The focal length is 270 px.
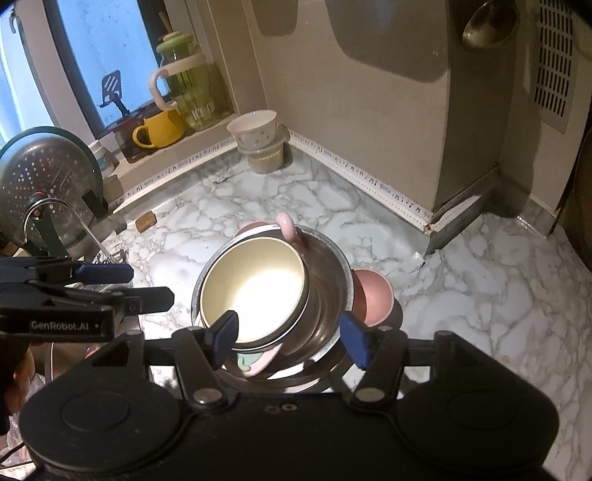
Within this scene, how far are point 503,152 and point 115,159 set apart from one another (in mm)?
874

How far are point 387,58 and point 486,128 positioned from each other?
18.5 centimetres

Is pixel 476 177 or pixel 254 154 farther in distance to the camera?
pixel 254 154

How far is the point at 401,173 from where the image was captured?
1.180 feet

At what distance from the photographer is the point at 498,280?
33.0cm

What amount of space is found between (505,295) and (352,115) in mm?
361

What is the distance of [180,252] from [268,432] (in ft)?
1.613

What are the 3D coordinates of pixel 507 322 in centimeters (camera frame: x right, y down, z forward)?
(30.5, 10.0, 28.5)

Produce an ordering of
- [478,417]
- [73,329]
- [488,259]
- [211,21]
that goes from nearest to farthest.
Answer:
[478,417]
[73,329]
[488,259]
[211,21]

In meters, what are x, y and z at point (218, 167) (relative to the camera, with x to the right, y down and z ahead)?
(-0.177, -0.205, 0.648)

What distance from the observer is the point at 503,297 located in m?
0.310

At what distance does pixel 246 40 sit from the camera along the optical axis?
0.485 m

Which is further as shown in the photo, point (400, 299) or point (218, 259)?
point (400, 299)

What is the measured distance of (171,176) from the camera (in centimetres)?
59.8

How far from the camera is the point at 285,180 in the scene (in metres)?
0.589

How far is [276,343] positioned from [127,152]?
57.0 cm

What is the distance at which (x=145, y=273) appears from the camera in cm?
47.6

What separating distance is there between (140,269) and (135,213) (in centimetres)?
18.8

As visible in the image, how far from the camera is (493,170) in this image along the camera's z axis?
393 mm

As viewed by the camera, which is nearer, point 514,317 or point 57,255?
point 514,317

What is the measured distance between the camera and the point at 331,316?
0.880 ft

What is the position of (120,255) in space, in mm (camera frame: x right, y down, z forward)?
(-377, 12, 529)

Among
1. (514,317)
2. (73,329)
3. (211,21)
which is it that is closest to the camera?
(73,329)
